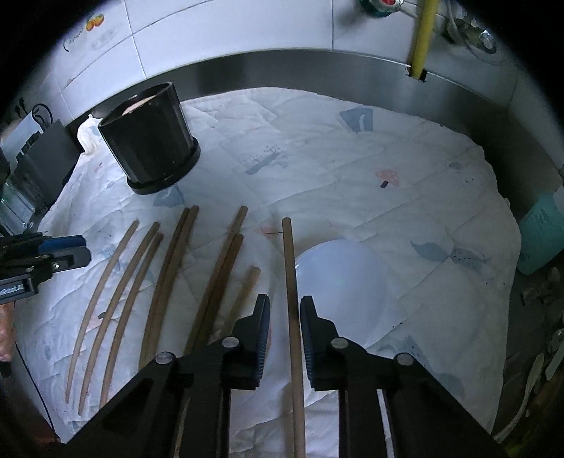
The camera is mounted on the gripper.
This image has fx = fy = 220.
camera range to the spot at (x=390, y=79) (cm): 20.4
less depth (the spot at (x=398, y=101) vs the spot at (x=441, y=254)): spot at (x=441, y=254)
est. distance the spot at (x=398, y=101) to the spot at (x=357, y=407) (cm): 34.0
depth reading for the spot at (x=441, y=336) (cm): 12.3
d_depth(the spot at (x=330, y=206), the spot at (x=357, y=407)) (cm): 14.8
